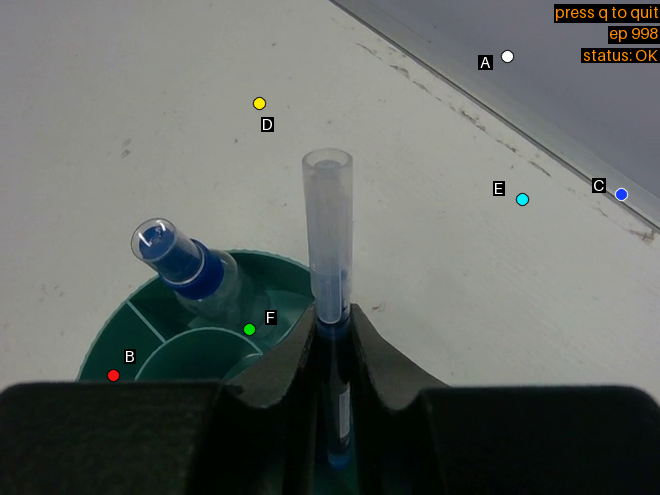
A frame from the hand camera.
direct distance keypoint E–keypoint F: 0.22 meters
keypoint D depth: 0.36 meters
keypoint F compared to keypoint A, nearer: Keypoint F
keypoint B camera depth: 0.21 meters
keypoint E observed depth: 0.31 meters
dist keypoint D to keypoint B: 0.25 meters
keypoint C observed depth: 0.31 meters
